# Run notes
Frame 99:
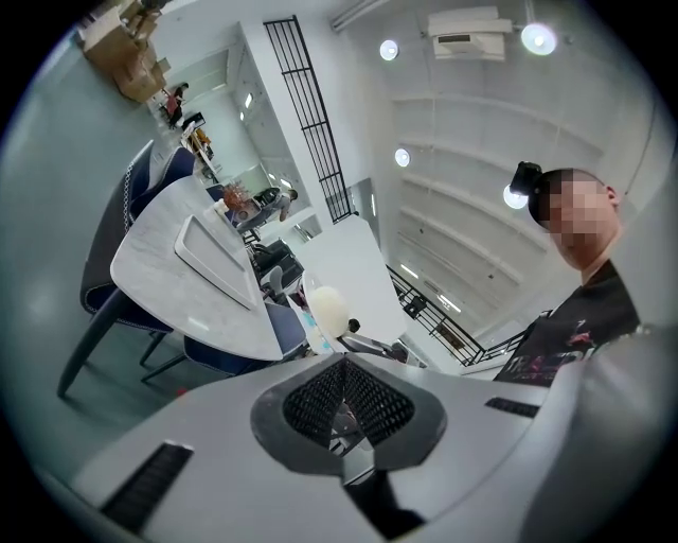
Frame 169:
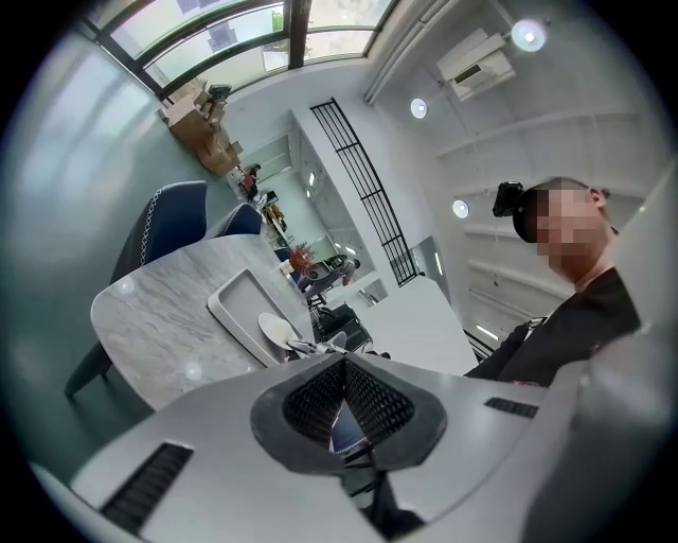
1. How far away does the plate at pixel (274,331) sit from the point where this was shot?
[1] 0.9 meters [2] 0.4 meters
2
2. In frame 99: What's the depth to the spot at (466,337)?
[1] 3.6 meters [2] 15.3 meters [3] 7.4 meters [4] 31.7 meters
1
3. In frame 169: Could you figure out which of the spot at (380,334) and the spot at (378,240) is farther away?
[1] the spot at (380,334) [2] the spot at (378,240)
2
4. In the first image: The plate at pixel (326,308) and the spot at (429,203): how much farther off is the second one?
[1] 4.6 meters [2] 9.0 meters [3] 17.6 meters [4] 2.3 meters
1
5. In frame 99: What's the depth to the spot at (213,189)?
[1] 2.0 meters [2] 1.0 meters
2
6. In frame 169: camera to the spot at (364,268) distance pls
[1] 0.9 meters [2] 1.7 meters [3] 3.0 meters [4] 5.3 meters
4
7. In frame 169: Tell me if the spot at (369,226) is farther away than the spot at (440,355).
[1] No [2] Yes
2
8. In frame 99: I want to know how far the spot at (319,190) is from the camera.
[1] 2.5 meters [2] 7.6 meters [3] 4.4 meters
3
